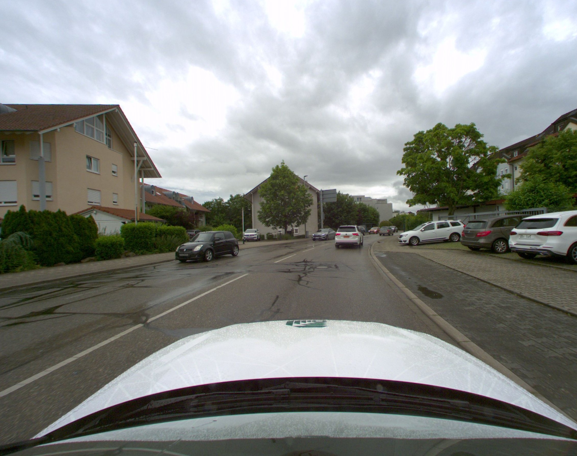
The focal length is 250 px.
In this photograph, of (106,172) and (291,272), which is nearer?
(291,272)

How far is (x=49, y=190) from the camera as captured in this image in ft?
61.9

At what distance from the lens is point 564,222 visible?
6950mm

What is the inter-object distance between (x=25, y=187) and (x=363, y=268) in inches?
902

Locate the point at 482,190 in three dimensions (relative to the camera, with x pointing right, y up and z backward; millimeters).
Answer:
(16818, 3170, -20429)

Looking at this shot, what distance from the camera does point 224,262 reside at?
11551 mm

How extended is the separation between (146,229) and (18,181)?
33.2 ft

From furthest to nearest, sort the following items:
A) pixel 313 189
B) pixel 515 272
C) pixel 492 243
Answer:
pixel 313 189 > pixel 492 243 > pixel 515 272

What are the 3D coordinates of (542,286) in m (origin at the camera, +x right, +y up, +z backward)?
(5.51, -1.24, -5.06)

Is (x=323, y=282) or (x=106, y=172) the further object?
(x=106, y=172)

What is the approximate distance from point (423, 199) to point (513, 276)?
56.2 ft

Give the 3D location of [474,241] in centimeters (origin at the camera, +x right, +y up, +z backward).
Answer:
(815, -60, -1037)

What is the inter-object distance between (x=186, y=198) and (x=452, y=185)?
64424 mm

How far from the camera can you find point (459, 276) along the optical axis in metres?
6.80

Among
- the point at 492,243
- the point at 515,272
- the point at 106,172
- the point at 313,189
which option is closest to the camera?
the point at 515,272

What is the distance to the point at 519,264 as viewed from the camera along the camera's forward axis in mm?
7514

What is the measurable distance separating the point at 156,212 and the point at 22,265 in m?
24.1

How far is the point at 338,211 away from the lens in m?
49.7

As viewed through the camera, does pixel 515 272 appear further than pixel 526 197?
No

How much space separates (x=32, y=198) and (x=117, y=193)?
24.0 feet

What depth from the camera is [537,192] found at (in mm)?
13057

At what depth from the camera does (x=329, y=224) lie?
5292 cm

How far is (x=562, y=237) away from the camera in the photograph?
6.84 metres
